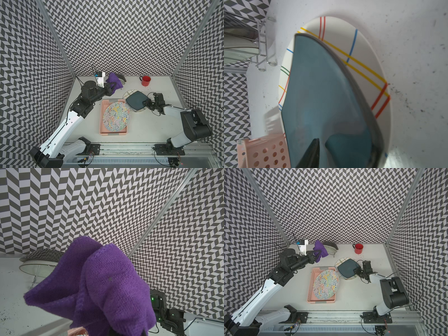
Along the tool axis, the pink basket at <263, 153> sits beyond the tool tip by five centimetres.
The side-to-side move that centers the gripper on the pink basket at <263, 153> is thirteen centimetres to the left.
